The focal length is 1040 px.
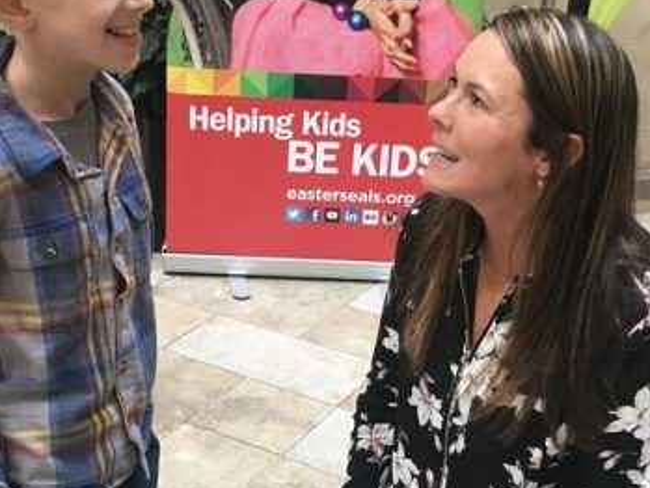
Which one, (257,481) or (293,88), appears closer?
(257,481)

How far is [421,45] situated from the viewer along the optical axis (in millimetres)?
3289

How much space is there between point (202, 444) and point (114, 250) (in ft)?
4.63

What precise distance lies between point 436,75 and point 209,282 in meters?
0.99

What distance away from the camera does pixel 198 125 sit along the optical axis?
3.35 metres

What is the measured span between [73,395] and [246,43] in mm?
2215

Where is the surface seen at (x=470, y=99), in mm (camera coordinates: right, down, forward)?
(180, -177, 1312)

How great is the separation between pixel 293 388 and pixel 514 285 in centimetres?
148

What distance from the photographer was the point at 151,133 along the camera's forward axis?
3544 mm

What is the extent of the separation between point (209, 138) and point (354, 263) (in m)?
0.63

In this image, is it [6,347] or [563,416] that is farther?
[563,416]

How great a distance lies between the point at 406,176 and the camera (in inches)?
137

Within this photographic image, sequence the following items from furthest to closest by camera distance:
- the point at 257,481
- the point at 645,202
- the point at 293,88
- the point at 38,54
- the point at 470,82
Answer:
the point at 645,202 → the point at 293,88 → the point at 257,481 → the point at 470,82 → the point at 38,54

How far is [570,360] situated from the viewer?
1330 mm

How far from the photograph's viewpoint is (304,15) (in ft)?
10.6

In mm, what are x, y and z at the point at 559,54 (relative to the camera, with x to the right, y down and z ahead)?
(279, -224, 1267)

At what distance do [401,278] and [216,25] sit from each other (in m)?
1.88

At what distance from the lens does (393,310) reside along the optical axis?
156 centimetres

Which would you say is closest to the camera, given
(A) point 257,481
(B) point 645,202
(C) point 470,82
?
(C) point 470,82

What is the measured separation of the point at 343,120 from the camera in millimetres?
3387

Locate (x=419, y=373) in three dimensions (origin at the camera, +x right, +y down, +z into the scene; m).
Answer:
(0.14, 0.19, 1.50)

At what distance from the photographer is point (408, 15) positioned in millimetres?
3238

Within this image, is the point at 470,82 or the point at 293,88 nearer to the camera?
the point at 470,82
